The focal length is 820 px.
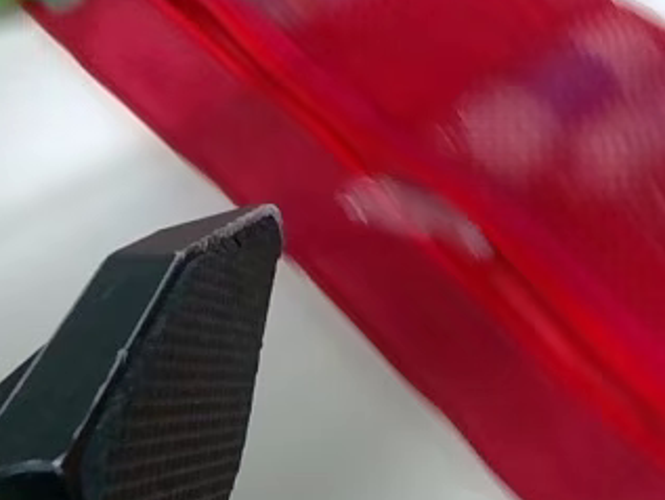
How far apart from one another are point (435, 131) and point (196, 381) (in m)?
0.217

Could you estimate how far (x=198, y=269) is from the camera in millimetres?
79

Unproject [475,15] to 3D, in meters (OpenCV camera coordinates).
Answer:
(0.057, -0.094, 0.318)

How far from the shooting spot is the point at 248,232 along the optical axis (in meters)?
0.095

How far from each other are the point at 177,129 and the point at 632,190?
0.161m

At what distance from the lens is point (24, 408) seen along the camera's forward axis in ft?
0.217

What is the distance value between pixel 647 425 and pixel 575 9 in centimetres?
17.8

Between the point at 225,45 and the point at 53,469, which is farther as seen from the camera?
the point at 225,45

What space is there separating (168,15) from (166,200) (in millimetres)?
83

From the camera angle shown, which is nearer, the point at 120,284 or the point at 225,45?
the point at 120,284

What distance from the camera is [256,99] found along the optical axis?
0.302 m

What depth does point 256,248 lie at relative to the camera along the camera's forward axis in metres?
0.097

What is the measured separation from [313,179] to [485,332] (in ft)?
0.265

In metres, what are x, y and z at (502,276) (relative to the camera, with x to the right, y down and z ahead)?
(0.052, 0.008, 0.248)

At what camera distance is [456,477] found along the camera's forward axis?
22.3 cm

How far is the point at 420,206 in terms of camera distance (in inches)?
10.46

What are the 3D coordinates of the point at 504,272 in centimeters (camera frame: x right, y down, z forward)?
(5.3, 0.6, 24.8)

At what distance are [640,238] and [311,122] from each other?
0.120 metres

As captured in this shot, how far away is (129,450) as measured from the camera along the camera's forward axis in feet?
0.220

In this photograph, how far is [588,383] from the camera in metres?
0.226
